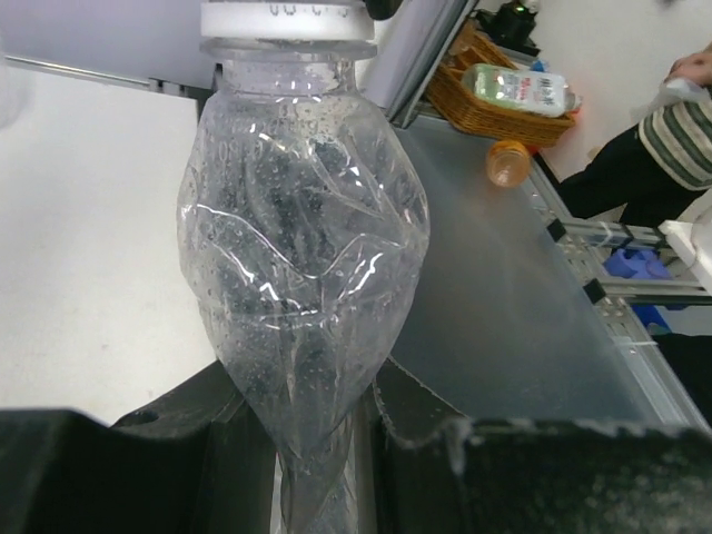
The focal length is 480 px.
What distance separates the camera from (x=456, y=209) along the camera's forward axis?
726 millimetres

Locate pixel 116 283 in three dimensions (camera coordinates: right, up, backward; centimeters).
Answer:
(-22.2, -1.5, -43.3)

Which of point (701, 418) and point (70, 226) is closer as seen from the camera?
point (70, 226)

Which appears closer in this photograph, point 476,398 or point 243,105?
point 243,105

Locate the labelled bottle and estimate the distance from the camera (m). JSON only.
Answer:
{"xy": [516, 87], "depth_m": 0.851}

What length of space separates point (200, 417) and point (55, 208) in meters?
0.473

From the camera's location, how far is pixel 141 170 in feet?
1.730

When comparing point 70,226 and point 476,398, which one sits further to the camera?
point 476,398

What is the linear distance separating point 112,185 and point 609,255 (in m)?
0.745

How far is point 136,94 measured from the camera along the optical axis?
60.4 centimetres

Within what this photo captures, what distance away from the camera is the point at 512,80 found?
0.849 metres

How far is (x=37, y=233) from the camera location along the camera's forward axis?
0.431 m

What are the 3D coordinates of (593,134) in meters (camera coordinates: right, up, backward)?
(1.142, 0.641, -2.369)

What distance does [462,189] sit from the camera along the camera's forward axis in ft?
2.506

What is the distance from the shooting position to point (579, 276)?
742mm

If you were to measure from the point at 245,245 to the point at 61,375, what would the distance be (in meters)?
0.366

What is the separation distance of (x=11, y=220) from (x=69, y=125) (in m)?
0.154

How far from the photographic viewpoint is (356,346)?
3.33 inches
